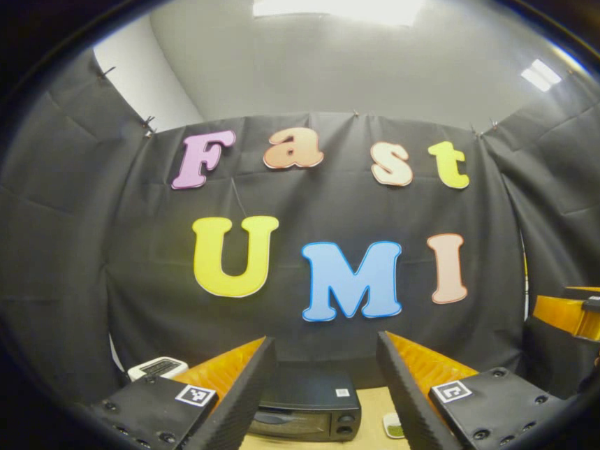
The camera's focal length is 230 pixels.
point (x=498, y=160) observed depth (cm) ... 62.4
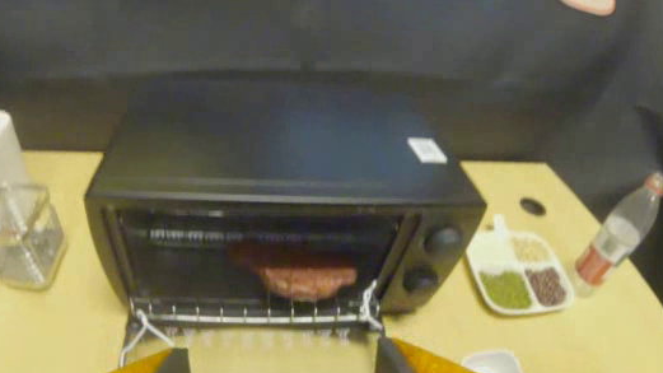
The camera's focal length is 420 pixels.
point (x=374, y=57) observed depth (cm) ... 61.8
